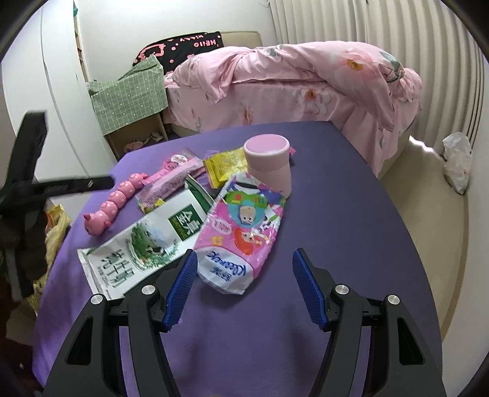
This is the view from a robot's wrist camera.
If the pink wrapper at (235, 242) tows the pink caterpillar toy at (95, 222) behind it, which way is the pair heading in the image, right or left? right
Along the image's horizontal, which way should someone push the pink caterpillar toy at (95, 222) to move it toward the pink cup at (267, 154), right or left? right
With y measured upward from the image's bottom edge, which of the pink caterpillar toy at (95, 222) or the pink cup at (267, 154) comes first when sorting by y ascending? the pink caterpillar toy
